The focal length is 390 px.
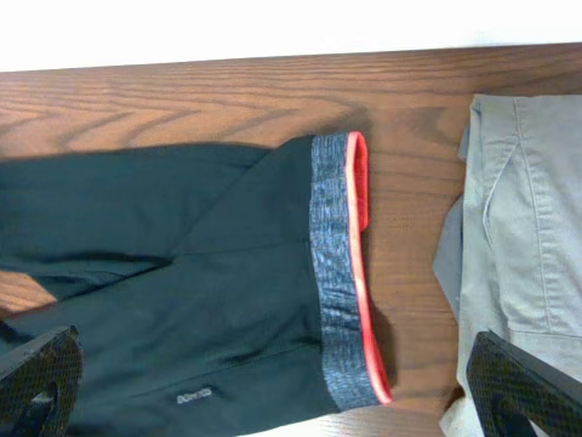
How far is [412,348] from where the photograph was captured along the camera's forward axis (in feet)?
1.19

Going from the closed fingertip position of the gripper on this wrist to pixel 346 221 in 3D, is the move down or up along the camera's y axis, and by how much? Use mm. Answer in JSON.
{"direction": "up", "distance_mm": 32}

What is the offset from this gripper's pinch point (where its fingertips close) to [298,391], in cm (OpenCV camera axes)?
(1.1, 12.0, 25.7)

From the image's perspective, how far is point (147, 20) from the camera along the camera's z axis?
396mm

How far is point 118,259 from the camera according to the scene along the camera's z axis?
43.7cm

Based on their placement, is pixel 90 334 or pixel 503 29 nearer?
pixel 503 29

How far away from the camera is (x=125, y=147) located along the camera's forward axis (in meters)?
0.46

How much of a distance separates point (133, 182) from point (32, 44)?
211mm

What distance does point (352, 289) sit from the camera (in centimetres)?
35.7

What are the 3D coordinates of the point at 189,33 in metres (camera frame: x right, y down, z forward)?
(-0.108, -0.198, 0.414)

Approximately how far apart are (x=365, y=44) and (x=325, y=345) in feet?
1.00

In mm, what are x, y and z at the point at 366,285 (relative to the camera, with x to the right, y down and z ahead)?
(72, 64, 381)

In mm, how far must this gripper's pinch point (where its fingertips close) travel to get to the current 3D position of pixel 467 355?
280

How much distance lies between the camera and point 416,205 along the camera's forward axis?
38.4cm

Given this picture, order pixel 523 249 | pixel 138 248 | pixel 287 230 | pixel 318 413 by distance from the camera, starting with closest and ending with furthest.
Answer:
pixel 523 249, pixel 318 413, pixel 287 230, pixel 138 248

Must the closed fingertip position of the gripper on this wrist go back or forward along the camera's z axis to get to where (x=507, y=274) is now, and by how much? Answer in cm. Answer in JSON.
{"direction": "forward", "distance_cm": 22.5}

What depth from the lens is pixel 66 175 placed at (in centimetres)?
47.1

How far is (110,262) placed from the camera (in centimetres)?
43.7

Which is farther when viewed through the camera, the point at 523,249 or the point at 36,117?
the point at 36,117

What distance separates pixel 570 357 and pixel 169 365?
1.140 feet

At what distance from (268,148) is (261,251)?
0.11 m

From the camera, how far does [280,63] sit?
0.44 meters

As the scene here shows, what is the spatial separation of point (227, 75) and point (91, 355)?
34.4cm

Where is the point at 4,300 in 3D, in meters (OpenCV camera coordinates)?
(-0.346, 0.099, 0.458)

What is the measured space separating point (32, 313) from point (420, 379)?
42.6 centimetres

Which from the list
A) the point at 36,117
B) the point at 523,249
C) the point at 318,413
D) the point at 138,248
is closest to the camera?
the point at 523,249
